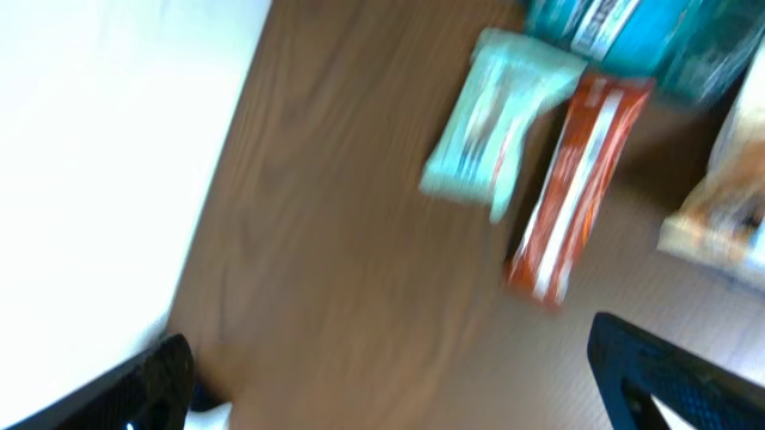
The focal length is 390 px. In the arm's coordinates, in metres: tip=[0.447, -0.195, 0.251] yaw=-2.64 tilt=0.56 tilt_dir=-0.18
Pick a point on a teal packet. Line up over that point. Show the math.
Teal packet: at (524, 73)
Going straight down, the gripper lands at: (515, 231)
Gap right in the picture ≈ 0.004 m
Gap up in the picture ≈ 0.126 m
Picture right, in the arm's axes = (cos(yaw), sin(yaw)) = (cos(-2.64), sin(-2.64)) = (-0.877, -0.481)
Picture up, in the arm's axes = (-sin(yaw), cos(yaw)) = (0.481, -0.877)
Move = gap right · picture right + gap up · picture up = 0.004 · (-0.877, -0.481) + 0.126 · (0.481, -0.877) = (0.057, -0.112) m
New position = tip + move = (0.447, -0.195) + (0.057, -0.112) = (0.504, -0.307) m
Length of the move = √(0.057² + (-0.112)²) = 0.126 m
Lined up before the move (within 0.02 m)? 0.126 ≥ 0.02, so no
